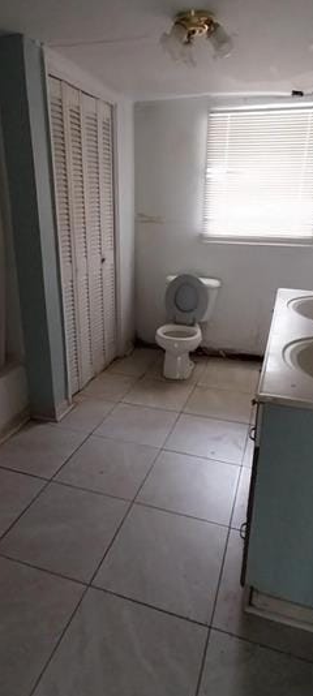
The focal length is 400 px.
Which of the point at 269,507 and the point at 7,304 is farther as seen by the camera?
the point at 7,304

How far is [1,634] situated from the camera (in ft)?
4.46

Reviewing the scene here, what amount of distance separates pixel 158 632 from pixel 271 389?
901 mm

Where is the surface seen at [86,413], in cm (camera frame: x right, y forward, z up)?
(-45, 261, -42)

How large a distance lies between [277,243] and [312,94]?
1.02 metres

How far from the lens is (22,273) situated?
7.20 ft

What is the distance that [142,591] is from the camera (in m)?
1.52

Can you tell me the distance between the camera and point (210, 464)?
7.18 feet

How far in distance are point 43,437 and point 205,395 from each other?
116 centimetres

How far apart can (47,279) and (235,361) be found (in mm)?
1881

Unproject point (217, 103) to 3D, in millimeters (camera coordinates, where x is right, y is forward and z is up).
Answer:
(444, 2909, 1806)

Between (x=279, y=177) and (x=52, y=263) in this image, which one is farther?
(x=279, y=177)

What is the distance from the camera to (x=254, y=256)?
3.19 metres

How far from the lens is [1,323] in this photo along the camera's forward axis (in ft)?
7.64

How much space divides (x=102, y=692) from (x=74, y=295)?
192 cm

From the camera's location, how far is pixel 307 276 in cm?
315

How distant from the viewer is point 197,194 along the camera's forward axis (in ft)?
10.4

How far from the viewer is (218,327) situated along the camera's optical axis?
3.48m

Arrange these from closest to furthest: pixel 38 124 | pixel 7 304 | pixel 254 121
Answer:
pixel 38 124 → pixel 7 304 → pixel 254 121

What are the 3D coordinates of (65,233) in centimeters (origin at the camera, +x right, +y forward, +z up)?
(-54, 234, 68)

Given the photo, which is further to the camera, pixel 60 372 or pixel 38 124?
pixel 60 372

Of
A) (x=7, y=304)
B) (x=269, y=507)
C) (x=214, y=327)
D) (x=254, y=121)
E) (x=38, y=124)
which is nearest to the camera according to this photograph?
(x=269, y=507)

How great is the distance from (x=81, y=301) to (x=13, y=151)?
1.00 metres
